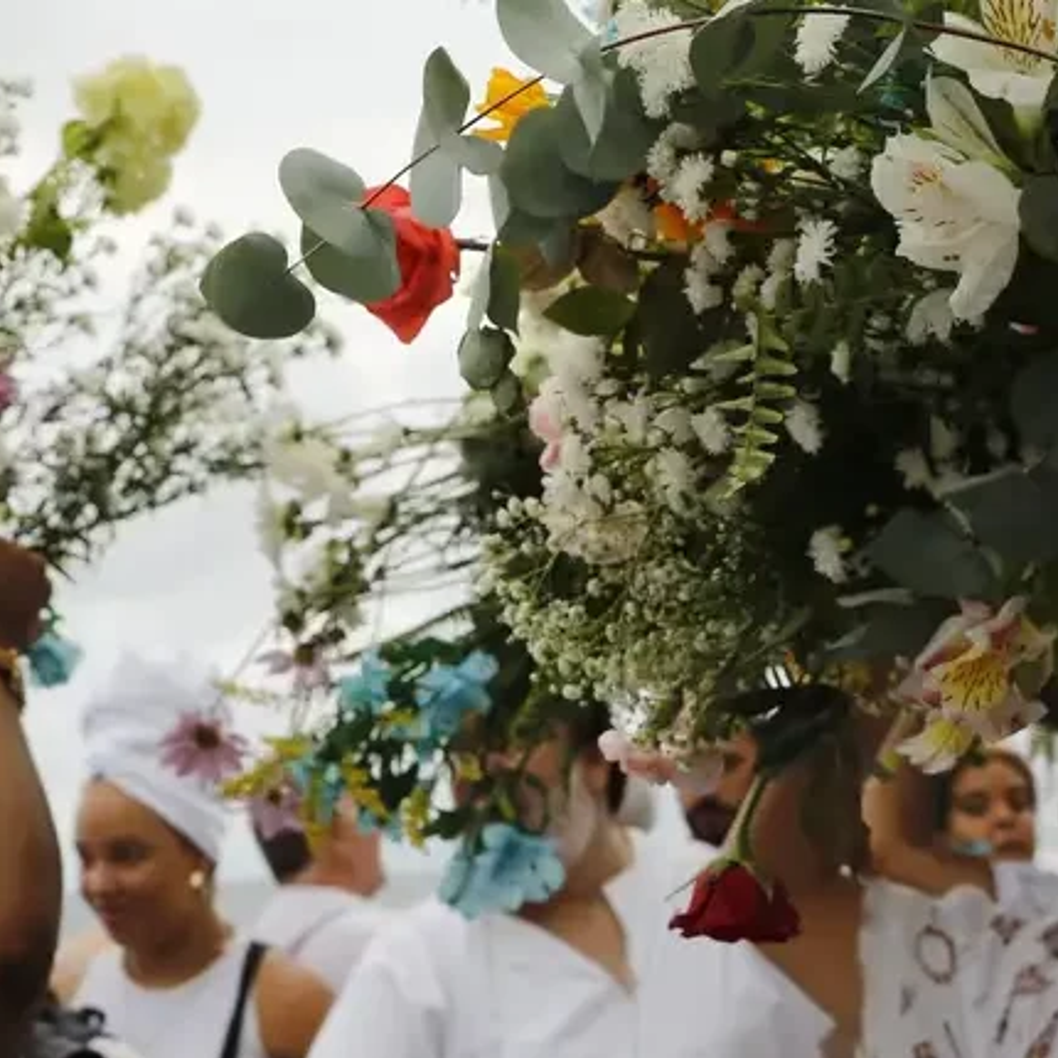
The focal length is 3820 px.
Side to side, the width of the white flower at (x=953, y=217) is about 0.06 m.
The length of the white flower at (x=953, y=217) is about 0.08 m.
Relative to the camera, the white flower at (x=953, y=217) sits at a depth of 1.69 m.
